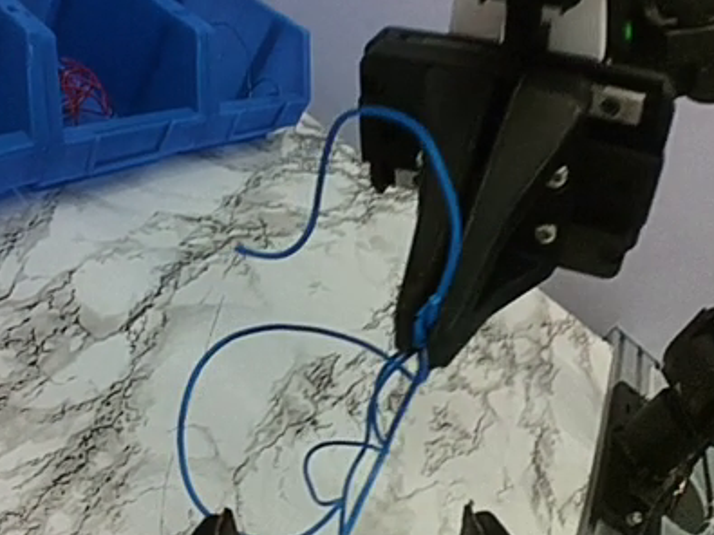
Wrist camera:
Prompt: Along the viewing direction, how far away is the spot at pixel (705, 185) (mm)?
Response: about 587 mm

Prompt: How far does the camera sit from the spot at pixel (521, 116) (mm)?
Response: about 154 mm

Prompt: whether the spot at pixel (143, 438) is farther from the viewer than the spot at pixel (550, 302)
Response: nope

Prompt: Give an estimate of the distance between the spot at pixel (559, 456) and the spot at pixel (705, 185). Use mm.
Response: about 353 mm

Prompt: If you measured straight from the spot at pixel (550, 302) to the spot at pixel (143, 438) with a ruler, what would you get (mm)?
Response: about 468 mm

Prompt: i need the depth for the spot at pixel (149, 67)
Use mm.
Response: about 456 mm

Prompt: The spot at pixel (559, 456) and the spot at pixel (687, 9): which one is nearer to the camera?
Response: the spot at pixel (687, 9)

